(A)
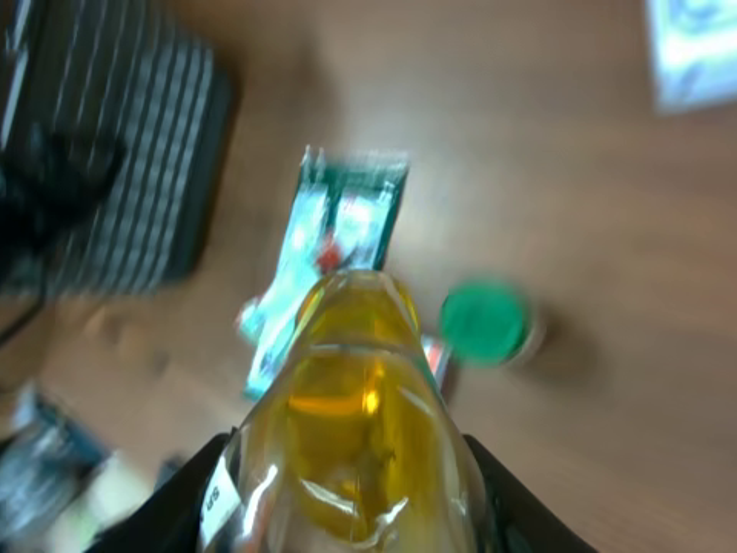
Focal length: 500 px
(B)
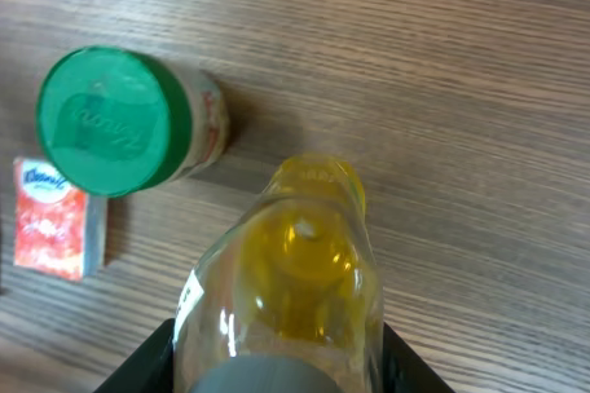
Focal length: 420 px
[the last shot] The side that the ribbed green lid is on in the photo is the left.
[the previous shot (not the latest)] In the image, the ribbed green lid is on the right.
